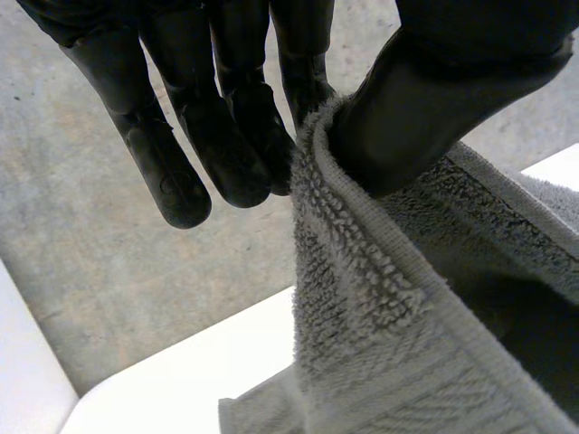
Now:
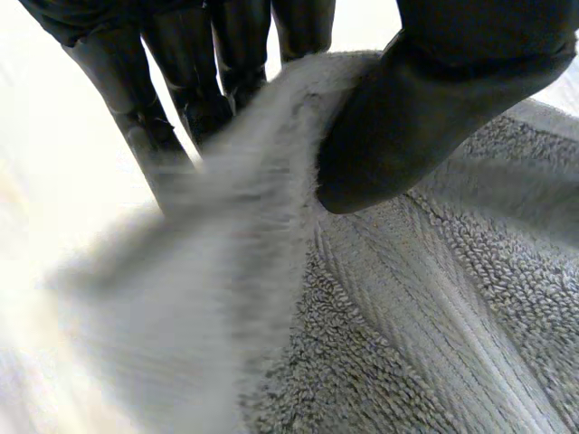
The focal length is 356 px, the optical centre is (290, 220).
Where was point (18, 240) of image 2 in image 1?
[51, 59]
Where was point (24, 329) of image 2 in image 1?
[50, 129]
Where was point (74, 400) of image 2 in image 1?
[80, 189]
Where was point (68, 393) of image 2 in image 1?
[77, 183]
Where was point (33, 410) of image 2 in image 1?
[51, 187]
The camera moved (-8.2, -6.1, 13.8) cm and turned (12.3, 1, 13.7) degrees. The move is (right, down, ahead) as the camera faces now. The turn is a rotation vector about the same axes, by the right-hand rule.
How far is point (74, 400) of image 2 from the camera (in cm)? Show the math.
In image 1: (80, 189)
Lens distortion: small
Corrected for the turn = (80, 189) rotated by (-12.3, -1, -13.7) degrees = (75, 318)
Disparity in y = 318 - 400 = -82 px
Pixels from centre = 318 - 220 = 98 px
Depth = (focal length * move down - pixels from centre * move ahead) / disparity = (356 * (-6.1) - 98 * 13.8) / (-82) = (-2171.6 - 1352.4) / (-82) = -3524 / (-82) = 43.0 cm
